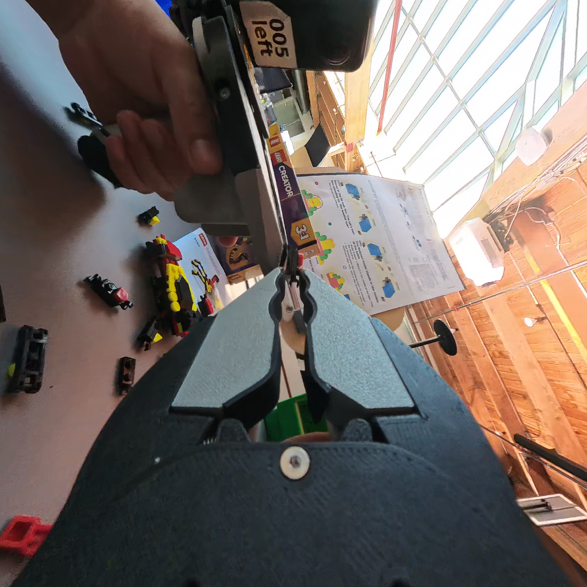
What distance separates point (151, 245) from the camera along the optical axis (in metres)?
0.200

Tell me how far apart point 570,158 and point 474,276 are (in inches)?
50.68

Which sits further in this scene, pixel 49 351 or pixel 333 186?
pixel 333 186

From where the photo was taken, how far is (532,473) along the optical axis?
4209 mm

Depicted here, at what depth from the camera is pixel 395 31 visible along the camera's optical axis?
4.709 metres

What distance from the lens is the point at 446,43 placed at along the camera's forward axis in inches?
196.63

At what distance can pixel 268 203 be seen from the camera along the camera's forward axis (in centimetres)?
13.8

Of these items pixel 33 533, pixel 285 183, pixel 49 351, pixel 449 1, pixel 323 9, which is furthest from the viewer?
pixel 449 1

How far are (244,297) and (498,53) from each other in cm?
717.2

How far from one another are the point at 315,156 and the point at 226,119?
2.233 m

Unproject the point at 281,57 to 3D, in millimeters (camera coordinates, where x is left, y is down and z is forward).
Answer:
(8, -164, 170)

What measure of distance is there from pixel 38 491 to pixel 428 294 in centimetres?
55.0

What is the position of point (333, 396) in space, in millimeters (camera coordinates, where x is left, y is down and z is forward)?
(-11, 28, 68)

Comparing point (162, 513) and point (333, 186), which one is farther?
point (333, 186)

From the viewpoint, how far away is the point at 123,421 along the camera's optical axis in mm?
60

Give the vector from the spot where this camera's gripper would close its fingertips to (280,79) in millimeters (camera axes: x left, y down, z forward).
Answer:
(67, -1125, 1161)

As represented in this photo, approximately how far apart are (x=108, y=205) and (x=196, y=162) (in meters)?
0.093

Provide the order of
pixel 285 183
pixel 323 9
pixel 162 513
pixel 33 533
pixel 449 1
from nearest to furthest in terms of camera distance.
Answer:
pixel 162 513 < pixel 33 533 < pixel 323 9 < pixel 285 183 < pixel 449 1

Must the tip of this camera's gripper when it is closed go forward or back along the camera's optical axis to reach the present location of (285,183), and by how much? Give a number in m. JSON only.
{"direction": "forward", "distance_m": 0.188}

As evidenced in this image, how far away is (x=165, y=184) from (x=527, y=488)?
7.466 m

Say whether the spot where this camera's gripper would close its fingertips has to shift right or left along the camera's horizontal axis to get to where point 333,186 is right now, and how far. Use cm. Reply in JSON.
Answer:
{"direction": "right", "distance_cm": 7.9}

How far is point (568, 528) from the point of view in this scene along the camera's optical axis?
384.2 centimetres

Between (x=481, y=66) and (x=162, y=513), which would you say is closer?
(x=162, y=513)

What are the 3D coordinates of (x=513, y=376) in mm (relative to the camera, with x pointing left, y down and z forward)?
(-3849, 1450, 4303)

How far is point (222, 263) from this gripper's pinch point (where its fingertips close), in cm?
21.8

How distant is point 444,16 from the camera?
486.1 cm

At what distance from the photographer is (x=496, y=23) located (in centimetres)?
432.5
